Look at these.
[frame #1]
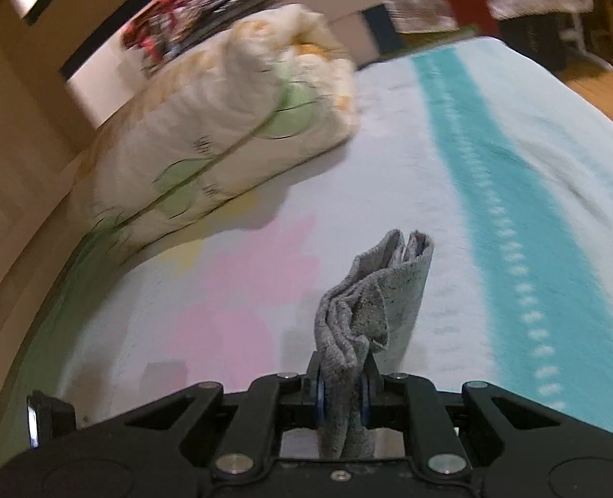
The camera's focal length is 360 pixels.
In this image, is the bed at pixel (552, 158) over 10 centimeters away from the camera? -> yes
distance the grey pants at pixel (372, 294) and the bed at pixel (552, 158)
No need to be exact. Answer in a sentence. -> A straight line from the grey pants at pixel (372, 294) to the bed at pixel (552, 158) would be 36 centimeters long.
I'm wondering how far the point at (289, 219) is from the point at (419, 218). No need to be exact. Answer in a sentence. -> The estimated distance from the point at (289, 219) to the point at (419, 218) is 20 centimeters.
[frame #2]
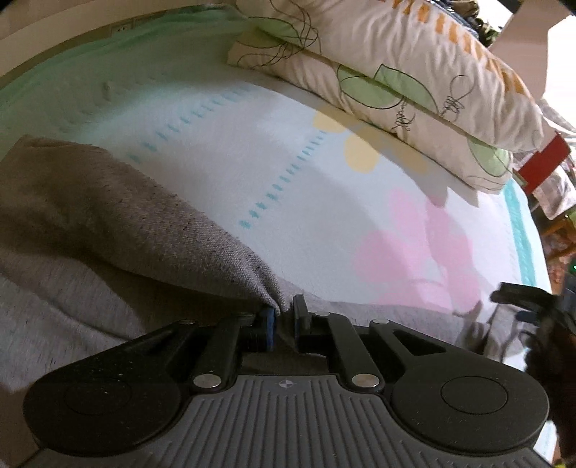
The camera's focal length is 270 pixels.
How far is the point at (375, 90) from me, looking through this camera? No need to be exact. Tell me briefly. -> The point at (375, 90) is at a depth of 40 centimeters.
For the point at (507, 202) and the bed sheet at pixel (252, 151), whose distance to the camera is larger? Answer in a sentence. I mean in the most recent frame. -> Between the point at (507, 202) and the bed sheet at pixel (252, 151), the greater distance from the camera belongs to the point at (507, 202).
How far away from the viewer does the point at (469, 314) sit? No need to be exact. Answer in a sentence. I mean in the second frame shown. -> The distance between the lens and the point at (469, 314) is 29 centimeters.
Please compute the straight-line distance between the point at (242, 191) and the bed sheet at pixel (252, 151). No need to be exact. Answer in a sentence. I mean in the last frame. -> Measured in 3D, the distance from the point at (242, 191) to the bed sheet at pixel (252, 151) is 7 centimeters.
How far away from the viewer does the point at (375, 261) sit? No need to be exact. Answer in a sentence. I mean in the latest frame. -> The point at (375, 261) has a depth from the camera of 28 centimeters.
